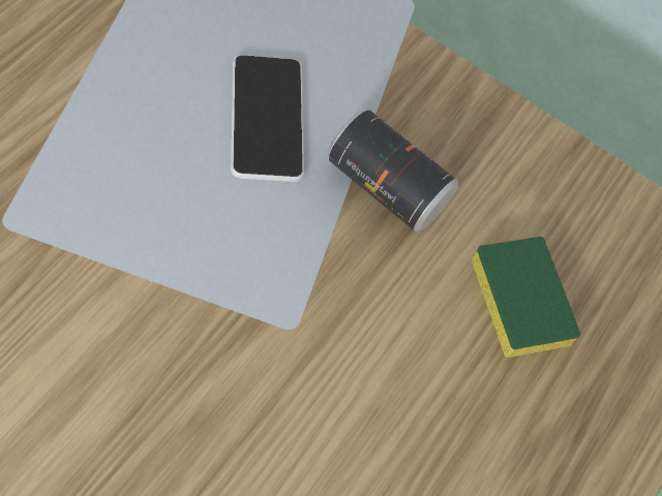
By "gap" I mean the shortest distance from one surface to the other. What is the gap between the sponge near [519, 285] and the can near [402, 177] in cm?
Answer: Around 5 cm.
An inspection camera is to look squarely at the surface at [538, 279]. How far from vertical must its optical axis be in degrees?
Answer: Around 0 deg.
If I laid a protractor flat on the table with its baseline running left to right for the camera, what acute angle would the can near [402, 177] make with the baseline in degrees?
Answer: Around 41 deg.
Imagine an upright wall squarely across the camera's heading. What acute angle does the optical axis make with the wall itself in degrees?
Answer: Around 30 deg.
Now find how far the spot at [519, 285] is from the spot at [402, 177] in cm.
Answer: Around 16 cm.
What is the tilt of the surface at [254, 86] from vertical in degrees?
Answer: Around 90 deg.
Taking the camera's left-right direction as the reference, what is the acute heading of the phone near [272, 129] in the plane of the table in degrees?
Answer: Around 88 deg.
